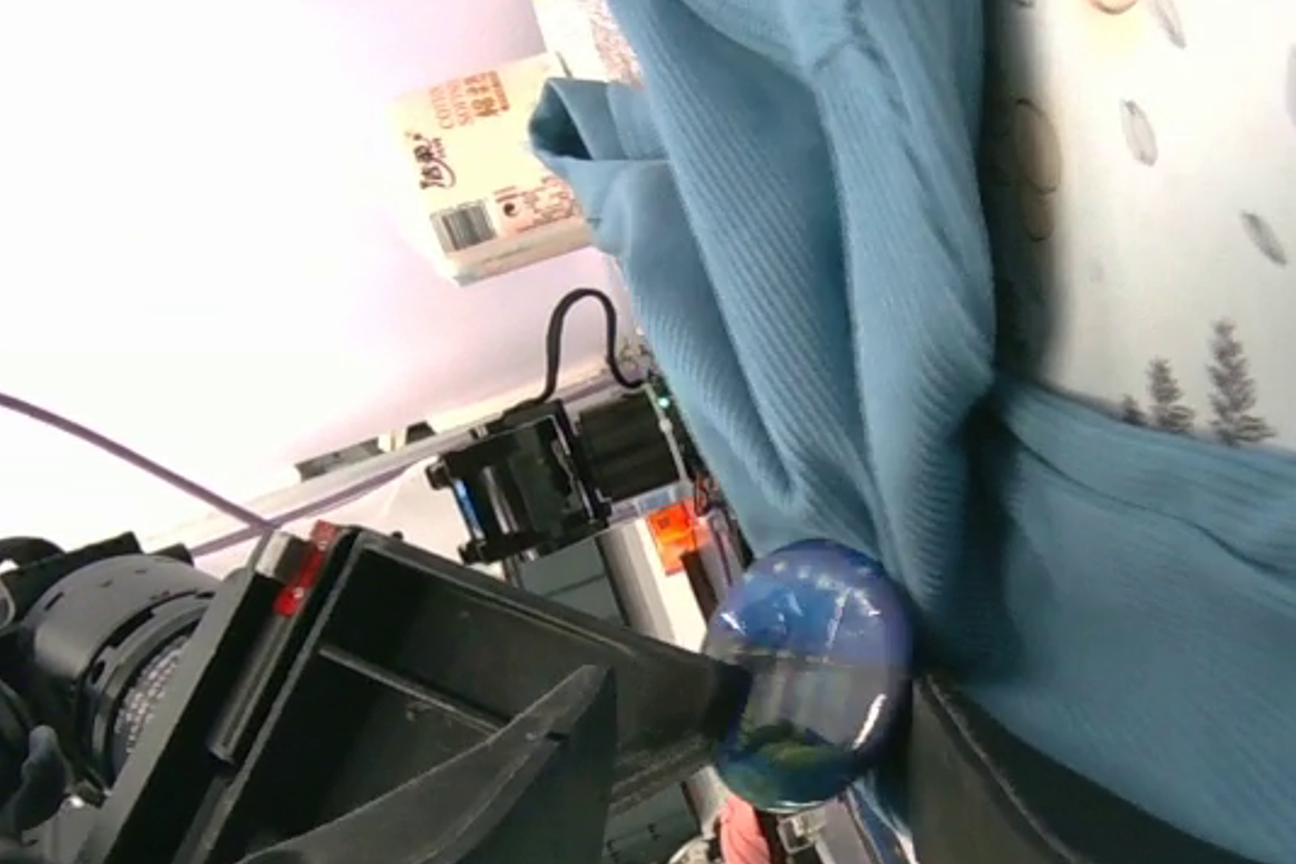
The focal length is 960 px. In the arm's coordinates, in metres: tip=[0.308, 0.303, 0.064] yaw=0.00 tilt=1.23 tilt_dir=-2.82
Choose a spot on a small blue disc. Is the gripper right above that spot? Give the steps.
Small blue disc: at (819, 622)
Going straight down, the gripper lands at: (841, 652)
Error right in the image ≈ -0.006 m
Error up in the image ≈ 0.000 m
Image right, in the arm's axes = (cos(yaw), sin(yaw)) = (cos(0.00), sin(0.00)) = (1.000, 0.000)
Image up, in the arm's axes = (-sin(yaw), cos(yaw)) = (0.000, 1.000)
Move = error right × image right + error up × image up = -0.006 × (1.000, 0.000) + 0.000 × (0.000, 1.000) = (-0.006, 0.000) m
New position = tip + move = (0.308, 0.303) + (-0.006, 0.000) = (0.302, 0.303) m
Distance to move = √((-0.006)² + 0.000²) = 0.006 m
Lined up (within 0.02 m)? 0.006 < 0.02, so yes
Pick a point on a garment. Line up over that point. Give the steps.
Garment: at (1287, 651)
Going straight down, the gripper lands at: (841, 652)
Error right in the image ≈ 0.030 m
Error up in the image ≈ 0.056 m
Image right, in the arm's axes = (cos(yaw), sin(yaw)) = (cos(0.00), sin(0.00)) = (1.000, 0.000)
Image up, in the arm's axes = (-sin(yaw), cos(yaw)) = (0.000, 1.000)
Move = error right × image right + error up × image up = 0.030 × (1.000, 0.000) + 0.056 × (0.000, 1.000) = (0.030, 0.056) m
New position = tip + move = (0.308, 0.303) + (0.030, 0.056) = (0.338, 0.359) m
Distance to move = √(0.030² + 0.056²) = 0.064 m
Lined up before moving (within 0.02 m)? 0.064 ≥ 0.02, so no
